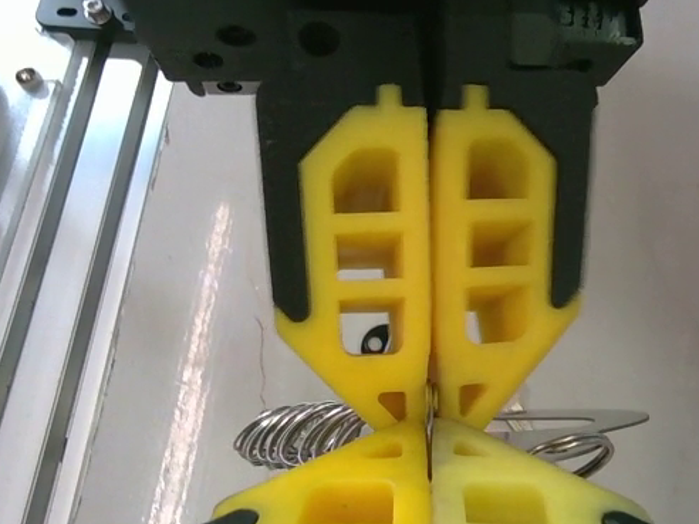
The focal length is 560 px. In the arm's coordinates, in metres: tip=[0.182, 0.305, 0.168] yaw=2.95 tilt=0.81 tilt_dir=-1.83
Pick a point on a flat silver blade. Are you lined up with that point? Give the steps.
Flat silver blade: at (587, 419)
Going straight down, the gripper lands at: (402, 449)
Error right in the image ≈ 0.082 m
Error up in the image ≈ 0.013 m
Image right, in the arm's axes = (cos(yaw), sin(yaw)) = (cos(2.95), sin(2.95)) = (-0.982, 0.190)
Image up, in the arm's axes = (-sin(yaw), cos(yaw)) = (-0.190, -0.982)
Move = error right × image right + error up × image up = 0.082 × (-0.982, 0.190) + 0.013 × (-0.190, -0.982) = (-0.083, 0.003) m
Target = tip + move = (0.182, 0.305) + (-0.083, 0.003) = (0.099, 0.308) m
Distance to move = √((-0.083)² + 0.003²) = 0.083 m
Lined up (within 0.02 m)? 0.083 ≥ 0.02, so no
